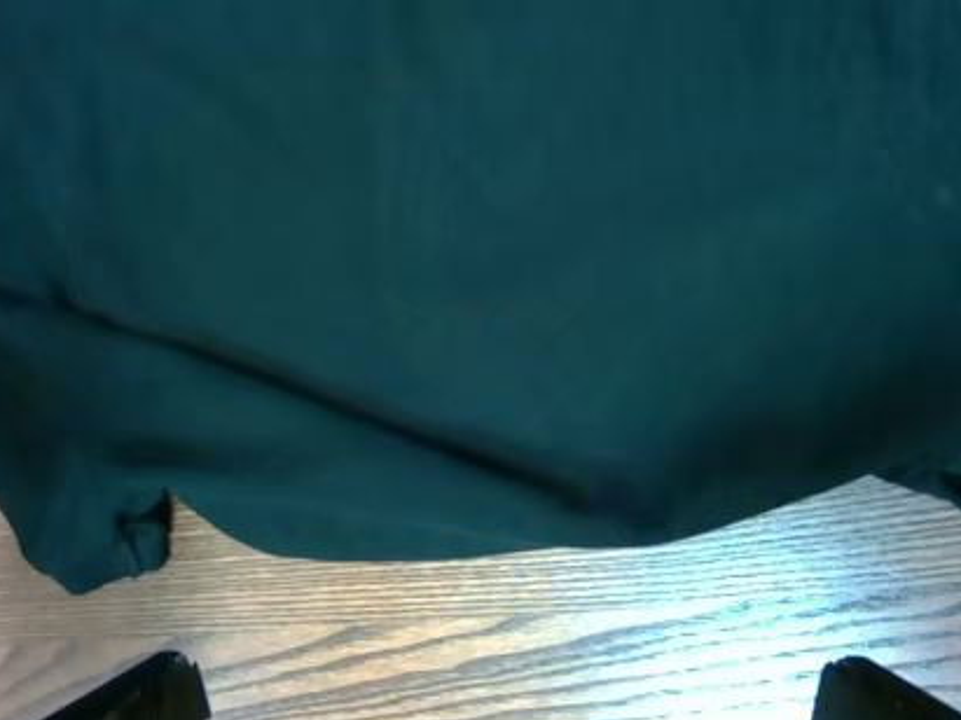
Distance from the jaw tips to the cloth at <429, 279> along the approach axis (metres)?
0.189 m or so.
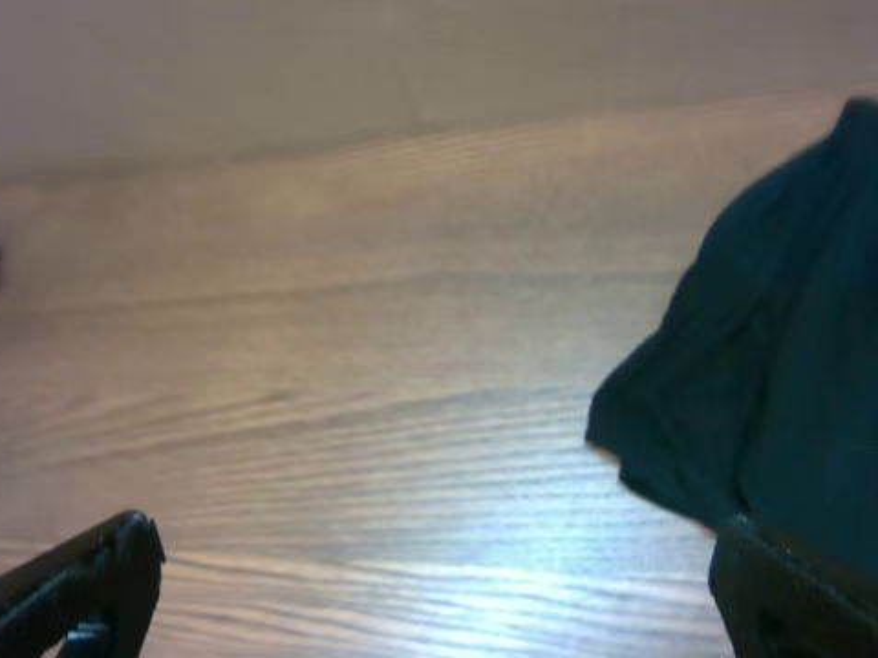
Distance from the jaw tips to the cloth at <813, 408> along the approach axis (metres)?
0.239 m or so.
